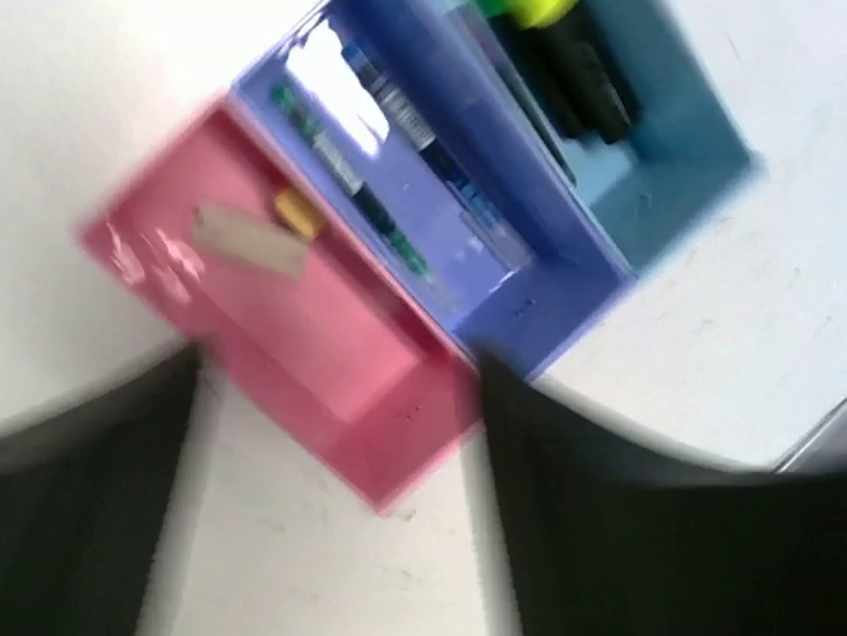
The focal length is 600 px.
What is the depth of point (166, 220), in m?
0.27
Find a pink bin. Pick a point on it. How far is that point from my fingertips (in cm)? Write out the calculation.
Where the fingertips would meet: at (336, 347), depth ≈ 14.9 cm
Pink bin: at (333, 348), depth ≈ 30.6 cm
Ahead = object depth - fingertip depth = 30.6 - 14.9 = 15.7 cm
Right of the fingertips ≈ -0.8 cm
Down from the fingertips ≈ 1.8 cm
Total distance = √(ahead² + right² + down²) = √(15.7² + (-0.8)² + 1.8²) = 15.8 cm
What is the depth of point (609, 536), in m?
0.06
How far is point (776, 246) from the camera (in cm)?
34.4
